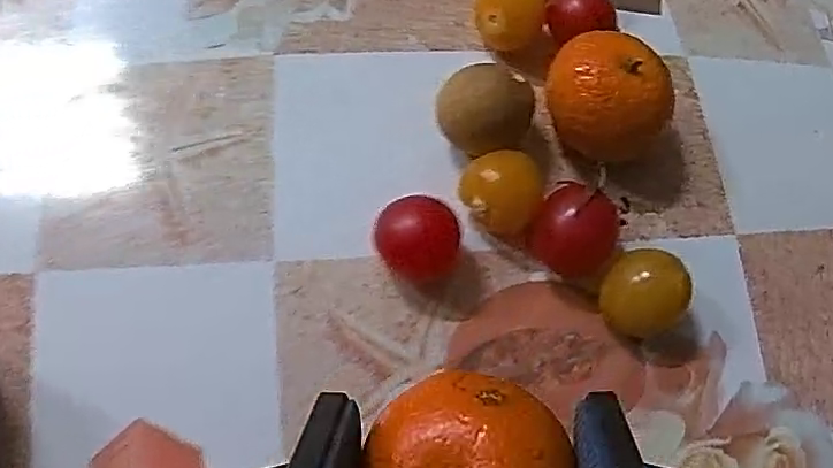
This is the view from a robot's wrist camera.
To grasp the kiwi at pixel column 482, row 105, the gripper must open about 2.5cm.
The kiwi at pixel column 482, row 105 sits 17.8cm from the camera.
